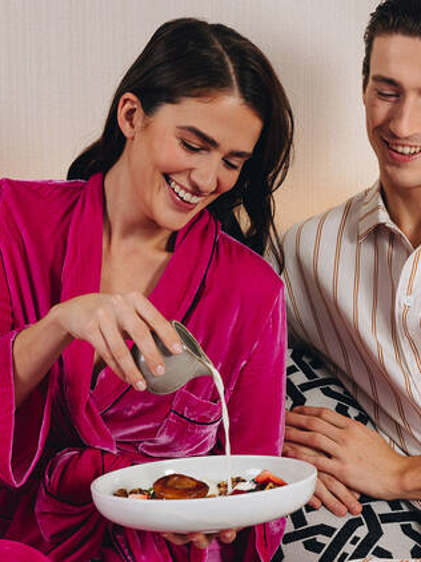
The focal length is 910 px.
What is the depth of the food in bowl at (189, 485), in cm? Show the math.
Endpoints: (118, 488), (285, 485)
Actual size ≈ 21.5 cm
Size in the image = √((285 - 118)² + (488 - 485)²) = 167 px
Distance = focal length · actual size / size in the image = 910 · 21.5 / 167 = 117.2 cm
